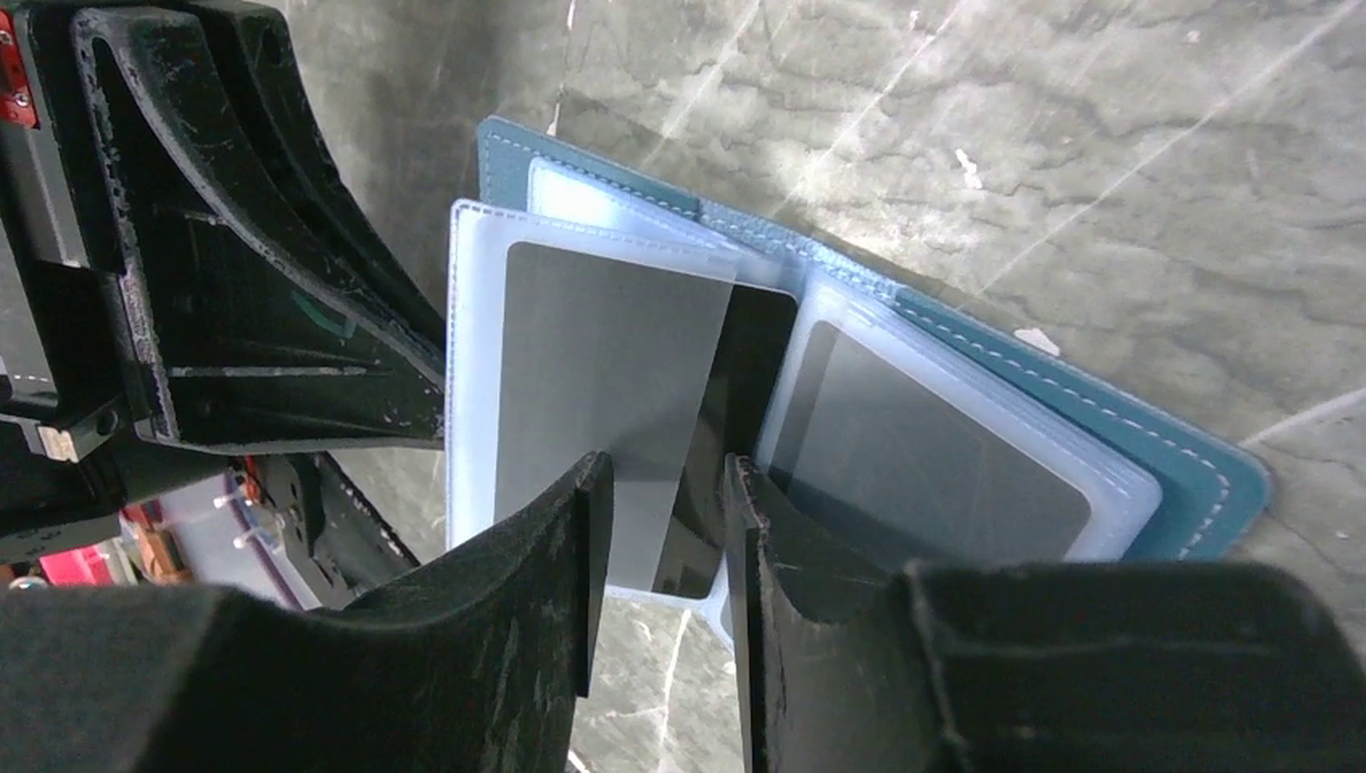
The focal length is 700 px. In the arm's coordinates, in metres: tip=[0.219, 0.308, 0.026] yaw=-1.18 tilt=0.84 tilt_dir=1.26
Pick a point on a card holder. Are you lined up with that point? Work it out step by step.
Card holder: pixel (1212, 475)
Spot straight below the gripper: (670, 469)
Error right in the picture ≈ 0.090 m
Error up in the picture ≈ 0.024 m
Picture right, in the arm's axes = (cos(yaw), sin(yaw)) = (cos(-1.18), sin(-1.18)) = (0.381, -0.925)
Picture up, in the arm's axes = (-sin(yaw), cos(yaw)) = (0.925, 0.381)
Move = error right · picture right + error up · picture up = 0.090 · (0.381, -0.925) + 0.024 · (0.925, 0.381) = (0.056, -0.074) m
Goal = tip + move = (0.219, 0.308) + (0.056, -0.074) = (0.275, 0.234) m
Distance to move = √(0.056² + (-0.074)²) = 0.093 m
Lined up (within 0.02 m)? 0.093 ≥ 0.02, so no
